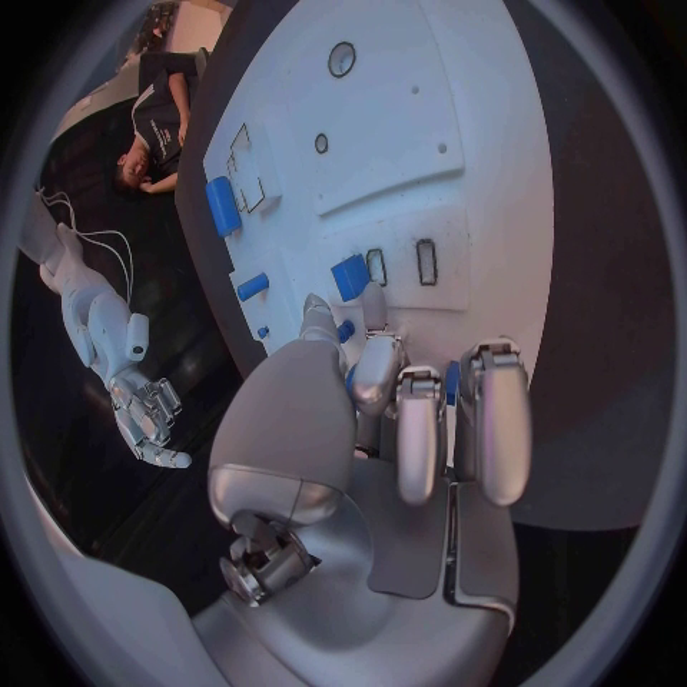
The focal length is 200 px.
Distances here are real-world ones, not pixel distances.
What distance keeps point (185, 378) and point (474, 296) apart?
1.263m

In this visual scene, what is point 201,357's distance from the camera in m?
0.922

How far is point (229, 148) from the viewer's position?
0.159 m

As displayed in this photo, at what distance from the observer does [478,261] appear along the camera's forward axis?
0.319ft

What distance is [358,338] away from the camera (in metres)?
0.188

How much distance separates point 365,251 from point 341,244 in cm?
2.2

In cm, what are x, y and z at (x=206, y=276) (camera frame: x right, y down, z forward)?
(-33.8, -13.2, 38.9)

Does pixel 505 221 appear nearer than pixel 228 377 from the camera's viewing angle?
Yes

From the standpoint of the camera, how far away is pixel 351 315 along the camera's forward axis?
18.2 cm

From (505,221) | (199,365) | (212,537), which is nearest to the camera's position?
(505,221)

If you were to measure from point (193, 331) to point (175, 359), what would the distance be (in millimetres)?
167

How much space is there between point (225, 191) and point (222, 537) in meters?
0.871

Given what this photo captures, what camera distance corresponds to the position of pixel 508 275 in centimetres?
8.9

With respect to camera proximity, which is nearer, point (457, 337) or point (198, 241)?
point (457, 337)

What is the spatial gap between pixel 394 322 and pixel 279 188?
0.479 feet

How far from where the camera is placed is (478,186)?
79mm

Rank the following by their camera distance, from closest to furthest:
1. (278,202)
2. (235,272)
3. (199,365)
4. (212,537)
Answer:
(278,202), (235,272), (212,537), (199,365)

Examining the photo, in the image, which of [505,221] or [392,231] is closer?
[505,221]

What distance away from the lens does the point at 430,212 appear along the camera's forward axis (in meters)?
0.098

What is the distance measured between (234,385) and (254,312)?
3.448 feet

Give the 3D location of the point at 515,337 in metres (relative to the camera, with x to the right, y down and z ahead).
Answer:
(0.111, -0.004, 0.099)

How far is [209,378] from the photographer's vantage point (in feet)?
3.240

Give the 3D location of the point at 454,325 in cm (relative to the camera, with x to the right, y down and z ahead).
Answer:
(7.6, -1.1, 12.6)
